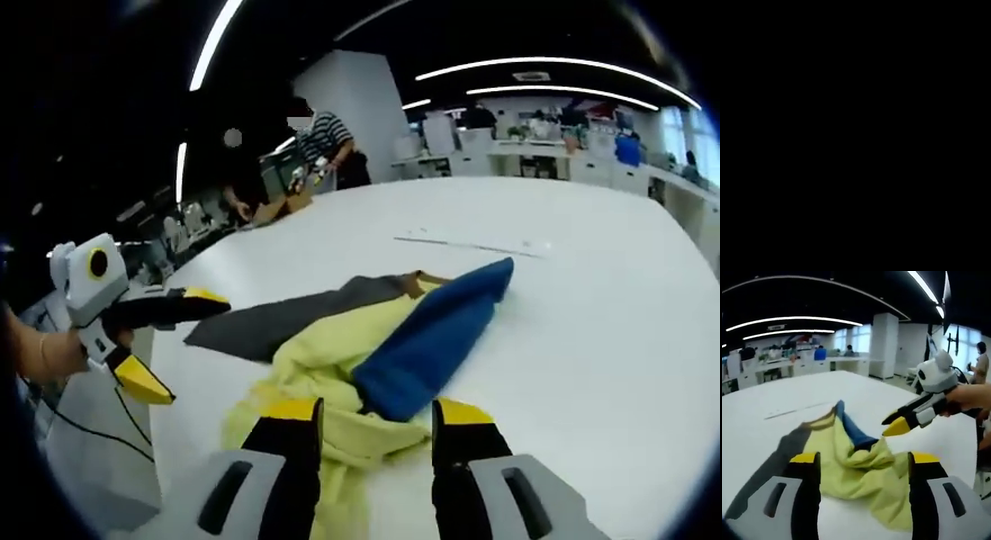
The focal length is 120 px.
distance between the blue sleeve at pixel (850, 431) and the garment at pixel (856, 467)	10 centimeters
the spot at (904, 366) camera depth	419 centimeters
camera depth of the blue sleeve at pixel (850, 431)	28 centimeters
